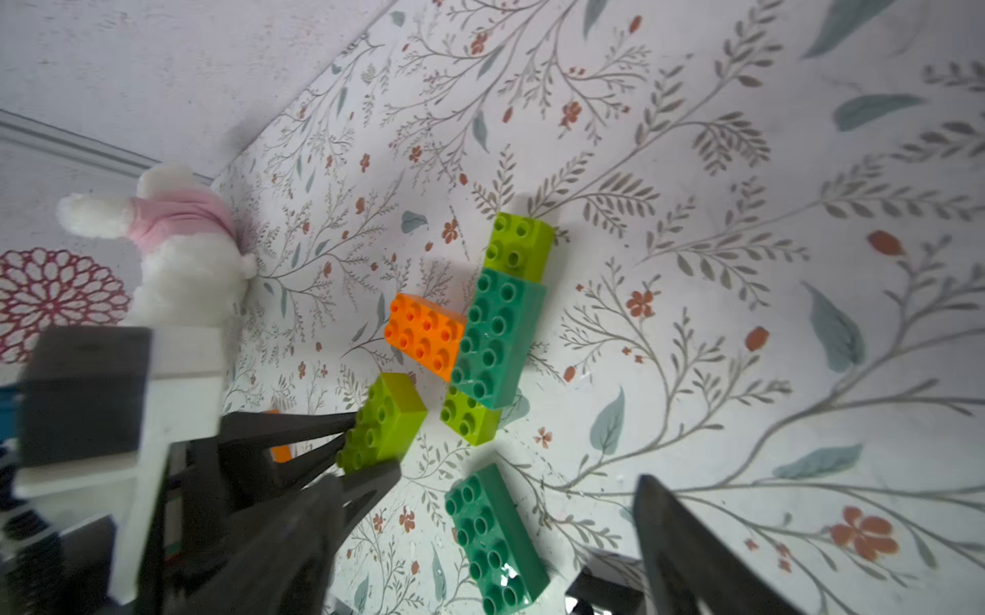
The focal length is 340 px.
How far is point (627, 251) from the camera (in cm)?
18.1
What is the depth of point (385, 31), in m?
0.34
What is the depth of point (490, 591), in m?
0.19
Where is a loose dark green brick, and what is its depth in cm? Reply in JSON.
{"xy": [496, 542], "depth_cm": 19.1}
